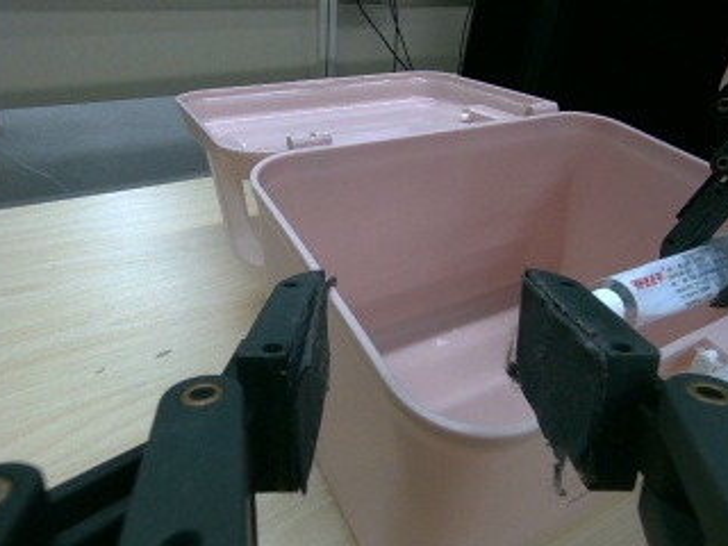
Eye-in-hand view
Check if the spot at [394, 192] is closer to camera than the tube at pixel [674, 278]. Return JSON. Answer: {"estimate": false}
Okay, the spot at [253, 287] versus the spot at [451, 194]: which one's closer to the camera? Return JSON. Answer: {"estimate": "spot at [451, 194]"}
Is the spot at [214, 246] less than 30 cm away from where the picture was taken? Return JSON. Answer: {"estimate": false}
